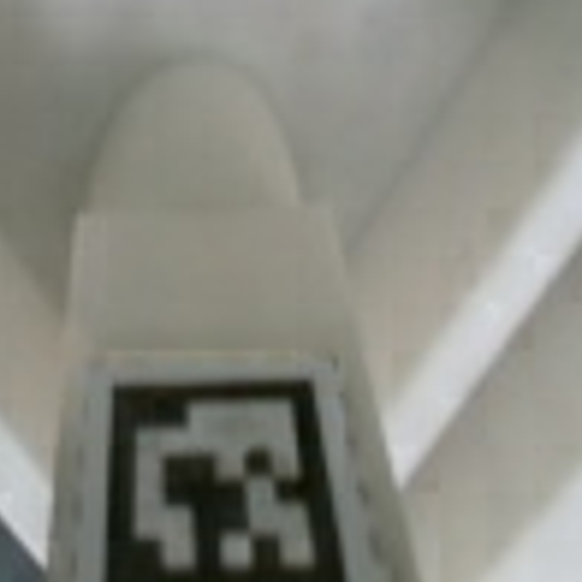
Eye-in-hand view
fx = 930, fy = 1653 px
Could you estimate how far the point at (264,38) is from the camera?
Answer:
13.8 cm
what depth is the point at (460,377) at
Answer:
13.0 cm
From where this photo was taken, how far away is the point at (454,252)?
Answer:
13.2 cm
